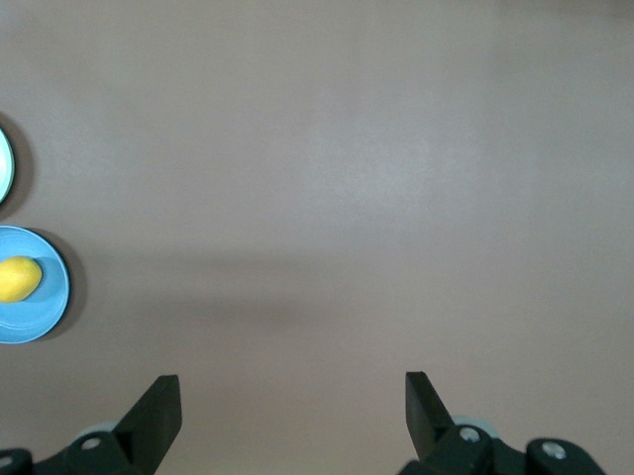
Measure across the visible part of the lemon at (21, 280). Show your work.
Actual span ≈ 7.1 cm
Endpoints: (21, 256), (21, 300)
Span in the image = 300 - 256 = 44 px
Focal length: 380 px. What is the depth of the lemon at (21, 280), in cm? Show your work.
Distance = focal length * actual span / span in the image = 380 * 7.1 / 44 = 61.3 cm
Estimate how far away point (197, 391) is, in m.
0.664
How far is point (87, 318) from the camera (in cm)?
65.7
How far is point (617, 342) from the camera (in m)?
0.639
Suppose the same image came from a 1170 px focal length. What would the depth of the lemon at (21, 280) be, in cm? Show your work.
Distance = focal length * actual span / span in the image = 1170 * 7.1 / 44 = 188.8 cm
